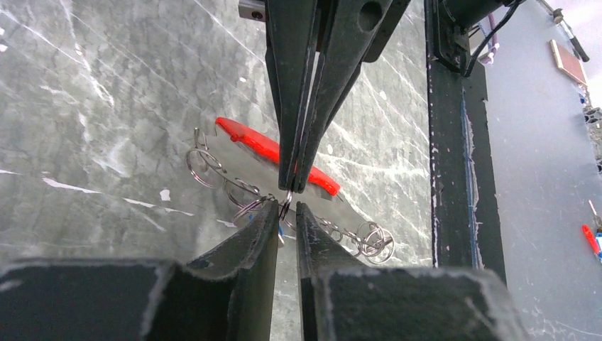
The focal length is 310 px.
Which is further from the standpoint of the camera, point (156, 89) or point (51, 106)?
point (156, 89)

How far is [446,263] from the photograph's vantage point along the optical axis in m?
0.312

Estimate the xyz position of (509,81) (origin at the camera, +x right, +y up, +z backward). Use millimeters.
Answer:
(349, 152, -506)

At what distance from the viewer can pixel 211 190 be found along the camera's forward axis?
0.212 meters

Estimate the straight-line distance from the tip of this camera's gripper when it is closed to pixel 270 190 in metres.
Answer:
0.083

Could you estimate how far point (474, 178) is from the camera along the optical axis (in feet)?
1.219

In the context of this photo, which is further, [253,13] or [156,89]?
[156,89]

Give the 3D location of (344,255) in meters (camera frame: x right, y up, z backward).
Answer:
(0.012, -0.023, -0.084)

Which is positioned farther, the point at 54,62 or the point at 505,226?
the point at 505,226

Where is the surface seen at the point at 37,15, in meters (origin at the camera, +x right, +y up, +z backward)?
(-0.161, 0.096, -0.187)

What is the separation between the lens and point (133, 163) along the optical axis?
7.56 inches

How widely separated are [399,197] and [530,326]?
0.232m

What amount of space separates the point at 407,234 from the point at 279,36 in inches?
9.60

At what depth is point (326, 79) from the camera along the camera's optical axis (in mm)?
115

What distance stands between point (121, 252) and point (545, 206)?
0.543 meters

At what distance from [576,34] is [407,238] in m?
0.898

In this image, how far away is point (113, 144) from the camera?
0.619 feet

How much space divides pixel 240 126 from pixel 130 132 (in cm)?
7.4

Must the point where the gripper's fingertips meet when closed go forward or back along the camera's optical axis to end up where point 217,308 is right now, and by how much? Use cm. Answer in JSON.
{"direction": "back", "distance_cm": 10.0}

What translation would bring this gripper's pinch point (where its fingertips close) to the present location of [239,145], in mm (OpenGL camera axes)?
(-39, 38, -81)

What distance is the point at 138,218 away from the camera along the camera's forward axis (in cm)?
18.5

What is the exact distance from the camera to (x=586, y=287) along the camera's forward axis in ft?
1.463

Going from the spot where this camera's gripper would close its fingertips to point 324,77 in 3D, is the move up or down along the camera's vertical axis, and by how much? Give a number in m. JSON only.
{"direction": "up", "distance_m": 0.053}

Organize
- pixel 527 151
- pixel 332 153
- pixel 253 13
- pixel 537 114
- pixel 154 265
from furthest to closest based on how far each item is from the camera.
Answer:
pixel 537 114, pixel 527 151, pixel 332 153, pixel 253 13, pixel 154 265

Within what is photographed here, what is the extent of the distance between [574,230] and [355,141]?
0.442 meters

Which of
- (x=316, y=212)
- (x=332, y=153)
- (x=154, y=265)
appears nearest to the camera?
(x=154, y=265)

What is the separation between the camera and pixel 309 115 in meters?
0.123
